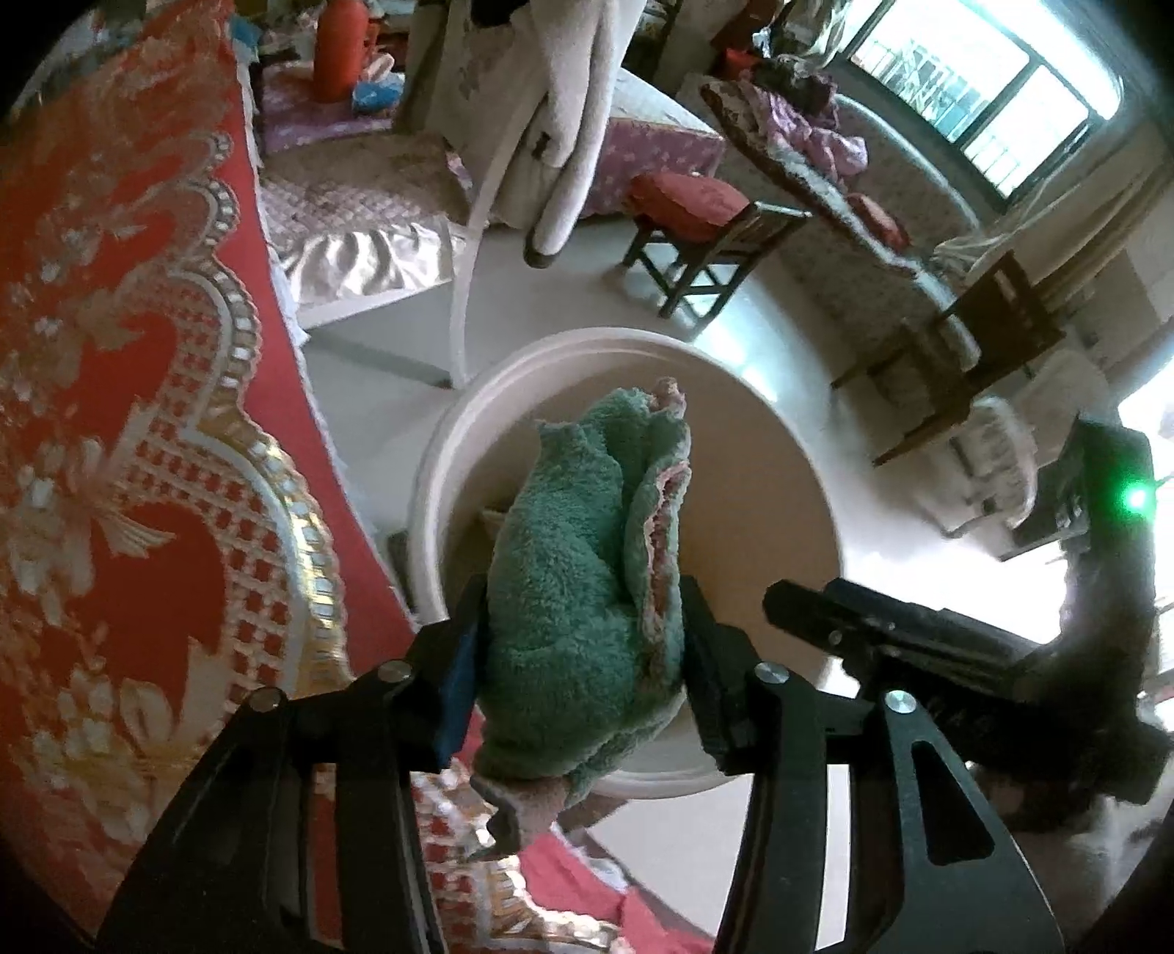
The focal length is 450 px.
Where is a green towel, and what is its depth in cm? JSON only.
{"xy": [580, 680], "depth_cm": 8.4}
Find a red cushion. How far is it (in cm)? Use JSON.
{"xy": [690, 207], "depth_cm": 103.9}
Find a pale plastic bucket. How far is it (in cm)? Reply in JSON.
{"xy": [756, 518], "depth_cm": 33.0}
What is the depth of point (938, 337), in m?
1.31
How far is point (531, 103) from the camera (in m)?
0.42
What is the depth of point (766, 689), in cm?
7.0
